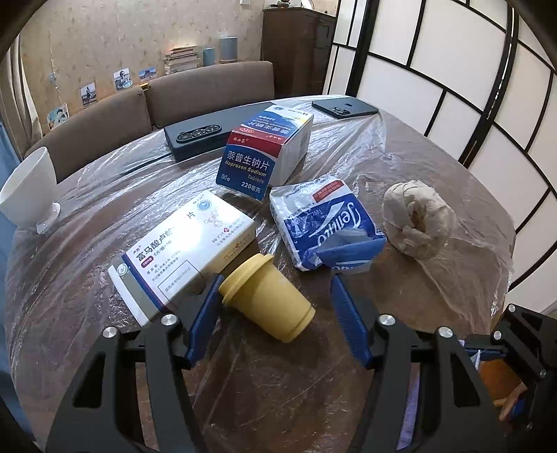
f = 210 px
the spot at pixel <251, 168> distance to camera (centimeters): 15.3
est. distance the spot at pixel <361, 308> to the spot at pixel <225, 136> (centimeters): 20.0
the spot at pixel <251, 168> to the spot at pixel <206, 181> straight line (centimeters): 4.7
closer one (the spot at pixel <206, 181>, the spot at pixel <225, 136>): spot at pixel <206, 181>
